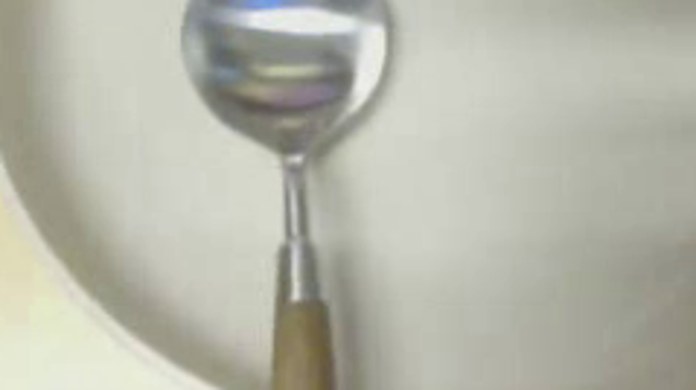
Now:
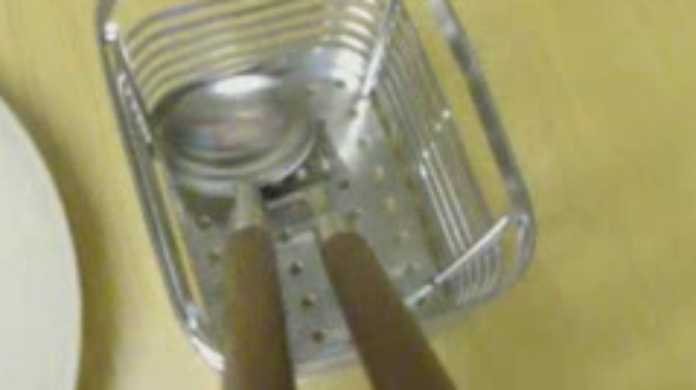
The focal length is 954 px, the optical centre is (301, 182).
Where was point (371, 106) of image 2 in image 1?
out of view
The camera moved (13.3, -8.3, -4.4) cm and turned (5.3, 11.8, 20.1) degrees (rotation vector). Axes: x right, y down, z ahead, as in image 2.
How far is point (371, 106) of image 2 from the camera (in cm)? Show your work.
Match in image 1: out of view, so can't triangulate
Estimated depth ≈ 30.7 cm
